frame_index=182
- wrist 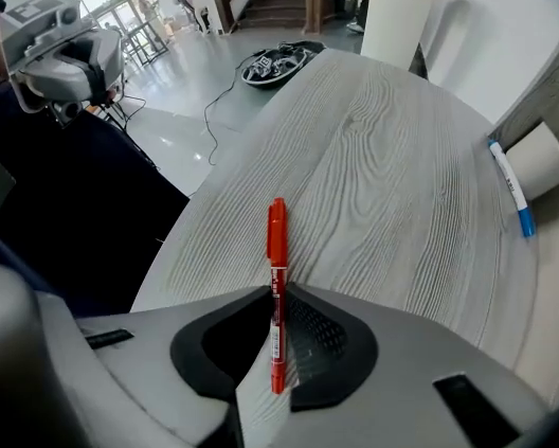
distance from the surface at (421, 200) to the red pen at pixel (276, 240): 4.9 in
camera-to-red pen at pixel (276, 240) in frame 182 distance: 4.3 in
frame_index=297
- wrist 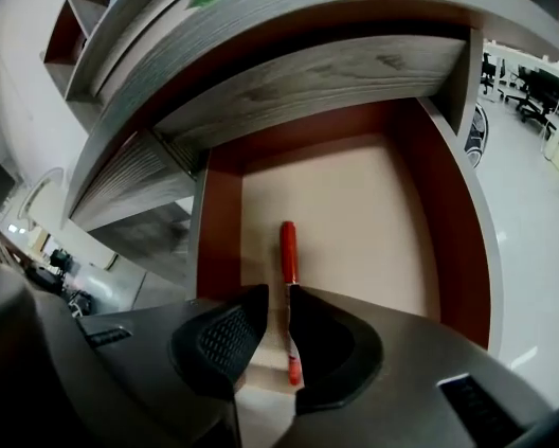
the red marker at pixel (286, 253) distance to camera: 5.0 in
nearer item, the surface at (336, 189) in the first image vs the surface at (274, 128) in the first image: the surface at (336, 189) in the first image
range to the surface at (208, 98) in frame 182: 41.6 in
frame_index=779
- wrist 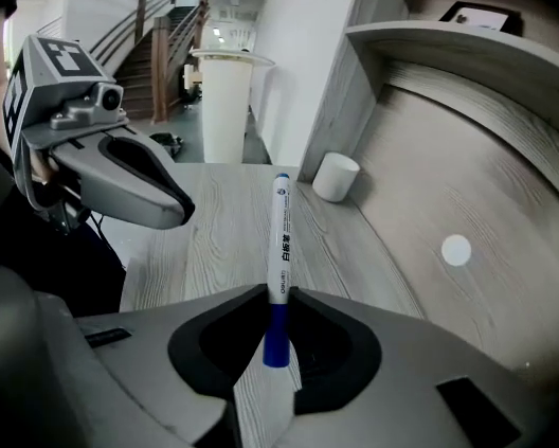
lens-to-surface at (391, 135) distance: 10.0 in
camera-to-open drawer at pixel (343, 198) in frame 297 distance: 5.1 in
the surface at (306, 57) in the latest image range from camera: 19.9 in
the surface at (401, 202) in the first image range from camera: 4.3 in
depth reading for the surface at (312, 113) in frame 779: 21.1 in
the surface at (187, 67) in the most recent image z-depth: 35.2 in
